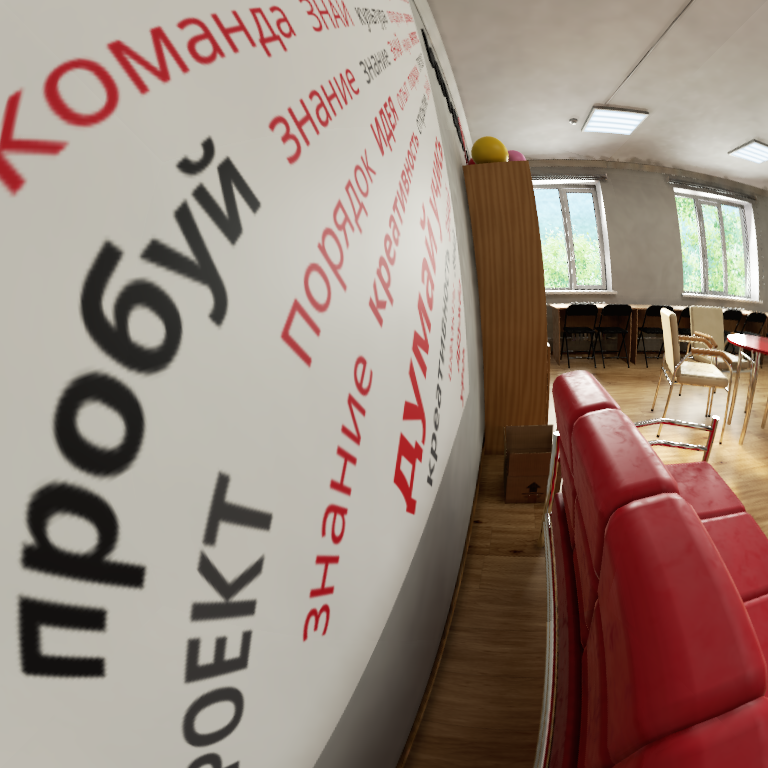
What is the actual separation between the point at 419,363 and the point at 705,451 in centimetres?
130.3

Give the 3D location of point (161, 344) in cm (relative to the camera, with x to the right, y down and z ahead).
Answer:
(-9.2, -1.6, 11.3)

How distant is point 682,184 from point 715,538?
537.3cm

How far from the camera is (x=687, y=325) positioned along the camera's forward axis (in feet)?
10.746

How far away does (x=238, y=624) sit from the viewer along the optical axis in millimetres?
136

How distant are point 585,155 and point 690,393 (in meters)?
3.328

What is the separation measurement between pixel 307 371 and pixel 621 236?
5.175 metres

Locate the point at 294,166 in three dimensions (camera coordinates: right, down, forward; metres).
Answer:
(-0.064, -0.156, 0.193)

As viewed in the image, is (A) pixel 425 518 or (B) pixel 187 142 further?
(A) pixel 425 518

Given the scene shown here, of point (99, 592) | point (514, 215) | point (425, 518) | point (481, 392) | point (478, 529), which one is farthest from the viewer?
point (481, 392)

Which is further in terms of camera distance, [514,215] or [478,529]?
[514,215]

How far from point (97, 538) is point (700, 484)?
1.383 m

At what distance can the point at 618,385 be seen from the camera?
111.83 inches

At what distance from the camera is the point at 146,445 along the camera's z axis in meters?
0.105

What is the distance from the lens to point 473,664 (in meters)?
0.749

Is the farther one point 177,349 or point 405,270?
point 405,270

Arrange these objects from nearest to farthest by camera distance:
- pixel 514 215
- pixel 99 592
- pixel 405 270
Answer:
1. pixel 99 592
2. pixel 405 270
3. pixel 514 215

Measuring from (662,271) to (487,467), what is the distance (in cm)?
431.6

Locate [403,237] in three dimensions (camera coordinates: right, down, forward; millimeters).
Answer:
(28, -211, 439)

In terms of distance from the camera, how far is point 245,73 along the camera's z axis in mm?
129

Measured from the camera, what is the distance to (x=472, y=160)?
1.787m

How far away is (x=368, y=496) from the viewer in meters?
0.311

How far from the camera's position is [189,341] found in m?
0.127
